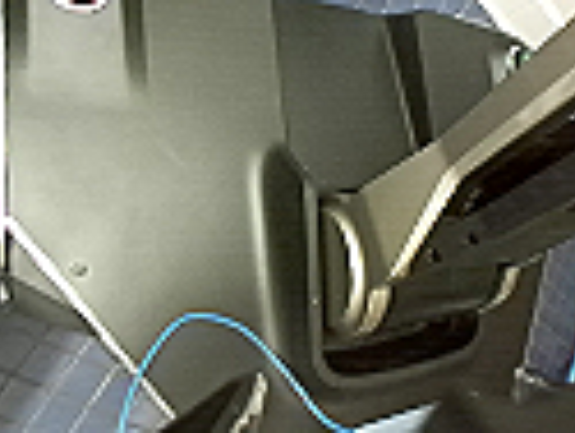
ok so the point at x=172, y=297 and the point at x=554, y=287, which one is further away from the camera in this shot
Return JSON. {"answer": "point at x=554, y=287"}
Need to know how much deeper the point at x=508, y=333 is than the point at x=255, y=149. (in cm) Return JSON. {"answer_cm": 10.2}
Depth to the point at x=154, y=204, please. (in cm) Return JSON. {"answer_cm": 33.9}
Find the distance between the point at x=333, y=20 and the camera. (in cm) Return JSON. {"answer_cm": 50.7}
